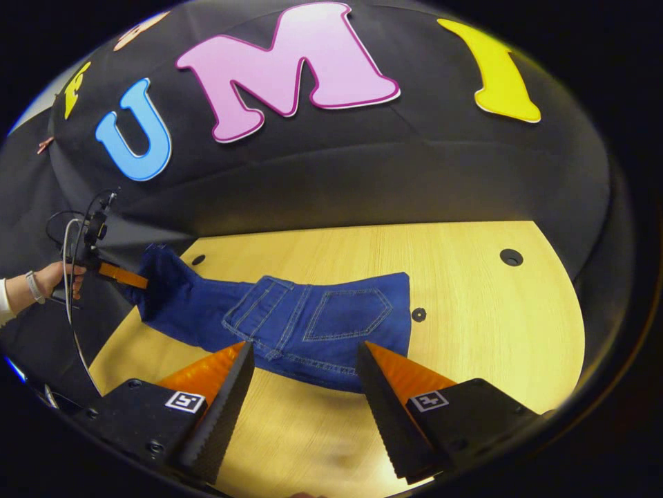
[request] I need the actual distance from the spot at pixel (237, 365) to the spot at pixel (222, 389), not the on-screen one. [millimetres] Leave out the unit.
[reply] 26
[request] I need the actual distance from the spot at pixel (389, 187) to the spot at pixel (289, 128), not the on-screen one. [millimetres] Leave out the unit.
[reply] 233
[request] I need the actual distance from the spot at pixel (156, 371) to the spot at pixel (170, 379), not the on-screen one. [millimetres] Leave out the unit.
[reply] 426
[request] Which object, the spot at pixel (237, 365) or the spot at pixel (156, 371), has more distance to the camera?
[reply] spot at pixel (156, 371)
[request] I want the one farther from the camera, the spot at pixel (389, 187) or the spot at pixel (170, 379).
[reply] spot at pixel (389, 187)
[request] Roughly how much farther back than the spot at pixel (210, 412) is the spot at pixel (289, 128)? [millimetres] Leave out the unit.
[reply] 289
